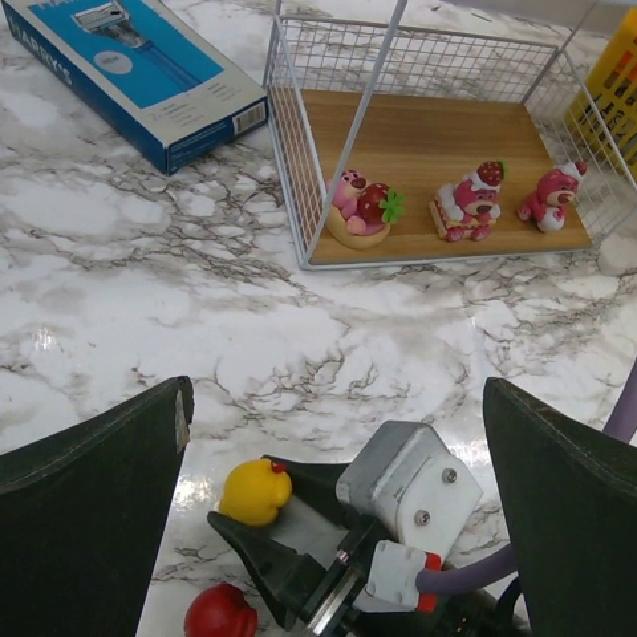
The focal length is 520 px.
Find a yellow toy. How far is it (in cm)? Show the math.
Position in the image: (258, 487)
Endpoints: (244, 523), (269, 460)
Size in the image = √((269 − 244)² + (523 − 460)²) = 68 px
True size ≈ 3.7 cm
Depth = focal length × true size / size in the image = 520 × 3.7 / 68 = 28.3 cm
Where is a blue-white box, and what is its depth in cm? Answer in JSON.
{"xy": [178, 100], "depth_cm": 41.9}
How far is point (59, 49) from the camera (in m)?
0.405
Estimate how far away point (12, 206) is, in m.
0.372
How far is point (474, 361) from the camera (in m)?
0.428
